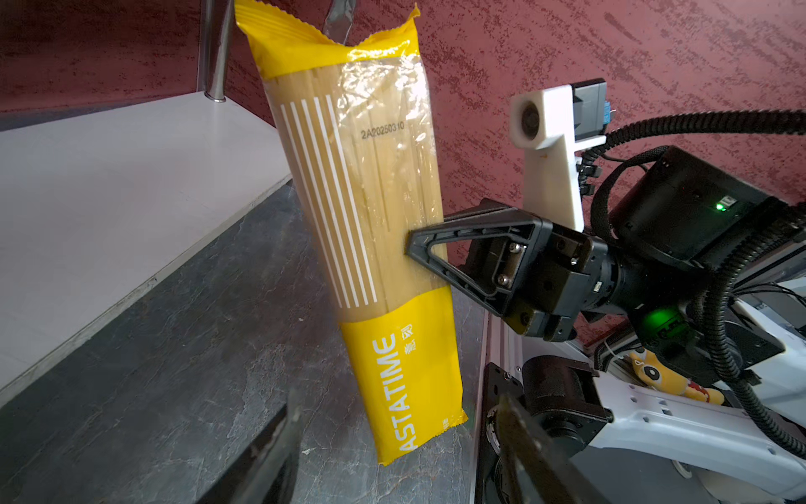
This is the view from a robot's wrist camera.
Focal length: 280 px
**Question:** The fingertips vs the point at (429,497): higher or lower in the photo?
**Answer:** higher

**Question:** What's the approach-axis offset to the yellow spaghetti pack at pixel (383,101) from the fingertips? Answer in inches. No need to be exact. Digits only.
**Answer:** 4

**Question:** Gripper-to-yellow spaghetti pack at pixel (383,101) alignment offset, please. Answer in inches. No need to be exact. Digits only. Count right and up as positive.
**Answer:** [0, 3]

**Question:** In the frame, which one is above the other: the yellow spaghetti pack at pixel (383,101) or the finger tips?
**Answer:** the yellow spaghetti pack at pixel (383,101)

